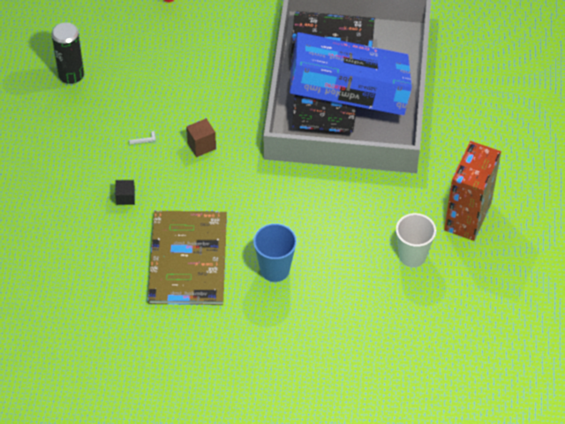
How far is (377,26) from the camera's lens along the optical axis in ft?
10.988

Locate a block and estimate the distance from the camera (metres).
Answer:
(124, 192), 3.057 metres

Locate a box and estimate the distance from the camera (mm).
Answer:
[350,73], 3067 mm

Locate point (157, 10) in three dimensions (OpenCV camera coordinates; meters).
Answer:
(-0.262, -0.423, 3.375)

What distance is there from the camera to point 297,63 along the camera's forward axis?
3.059 metres

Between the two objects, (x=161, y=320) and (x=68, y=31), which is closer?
(x=161, y=320)

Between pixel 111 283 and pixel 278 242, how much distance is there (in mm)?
318

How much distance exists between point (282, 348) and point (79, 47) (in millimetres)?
758

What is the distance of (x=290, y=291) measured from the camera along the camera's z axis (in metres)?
2.972

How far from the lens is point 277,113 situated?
3.212m

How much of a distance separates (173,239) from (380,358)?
0.453m

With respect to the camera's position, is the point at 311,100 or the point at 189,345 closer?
the point at 189,345

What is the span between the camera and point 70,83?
3.249 metres

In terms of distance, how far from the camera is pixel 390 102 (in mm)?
3086

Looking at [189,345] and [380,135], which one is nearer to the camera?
[189,345]

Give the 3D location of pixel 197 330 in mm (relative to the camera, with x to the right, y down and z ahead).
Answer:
(-155, 216, 2922)

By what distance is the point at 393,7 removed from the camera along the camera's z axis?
3327 mm

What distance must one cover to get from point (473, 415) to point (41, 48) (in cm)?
118.8

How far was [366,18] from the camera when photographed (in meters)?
3.243
